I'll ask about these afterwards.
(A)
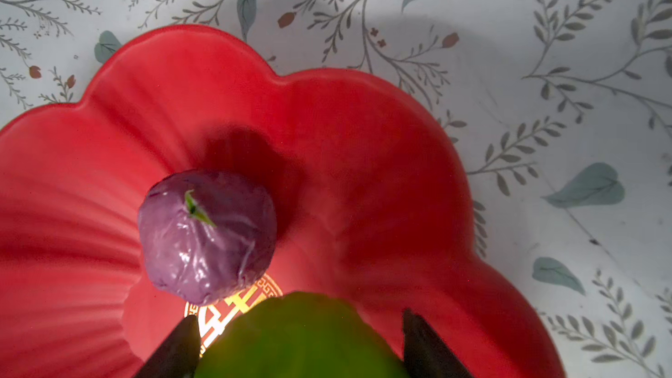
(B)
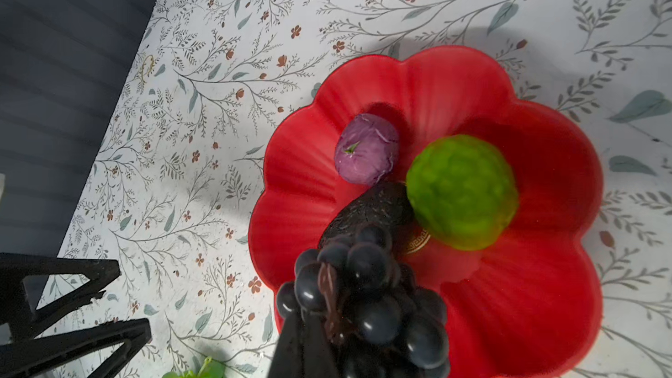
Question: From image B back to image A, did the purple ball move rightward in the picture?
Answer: no

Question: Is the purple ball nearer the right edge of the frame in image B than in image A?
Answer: yes

